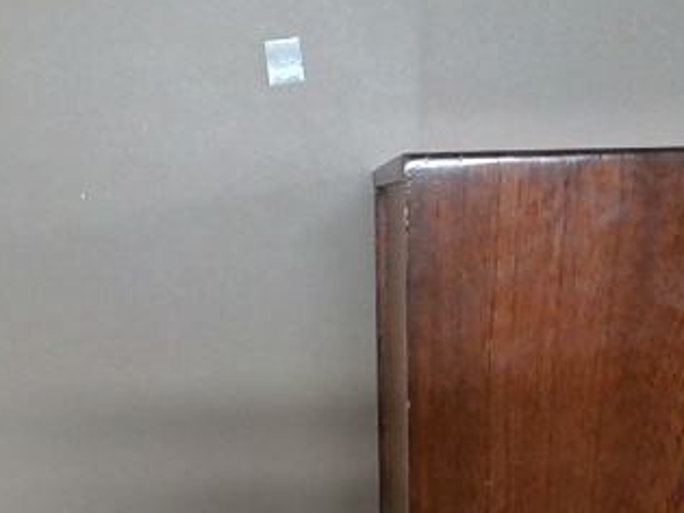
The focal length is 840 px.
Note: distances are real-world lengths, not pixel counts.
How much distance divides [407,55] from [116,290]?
0.833 feet

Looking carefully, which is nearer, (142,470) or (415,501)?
(415,501)

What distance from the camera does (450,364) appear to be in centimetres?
38.1

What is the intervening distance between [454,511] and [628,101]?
32.7 centimetres

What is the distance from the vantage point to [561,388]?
0.384m

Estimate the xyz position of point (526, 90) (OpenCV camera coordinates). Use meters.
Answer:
(0.123, -0.110, 0.580)

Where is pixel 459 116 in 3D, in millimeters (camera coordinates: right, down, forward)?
(78, -93, 579)

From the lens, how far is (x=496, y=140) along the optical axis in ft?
1.910

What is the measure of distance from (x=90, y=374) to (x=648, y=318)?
37.6 cm

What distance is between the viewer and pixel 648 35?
58.0 centimetres

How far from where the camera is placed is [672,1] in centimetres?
57.9

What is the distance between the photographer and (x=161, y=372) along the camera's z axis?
583 mm

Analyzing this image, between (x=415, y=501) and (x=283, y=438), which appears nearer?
(x=415, y=501)

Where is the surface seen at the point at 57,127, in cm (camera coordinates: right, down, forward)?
(-19.3, -8.7, 56.8)

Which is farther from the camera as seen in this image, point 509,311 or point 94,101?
point 94,101

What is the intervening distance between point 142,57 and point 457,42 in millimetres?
210

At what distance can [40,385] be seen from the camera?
580 mm

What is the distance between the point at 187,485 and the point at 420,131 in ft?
0.973

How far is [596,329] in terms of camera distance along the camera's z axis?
0.383 meters

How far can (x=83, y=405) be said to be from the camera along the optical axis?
582mm
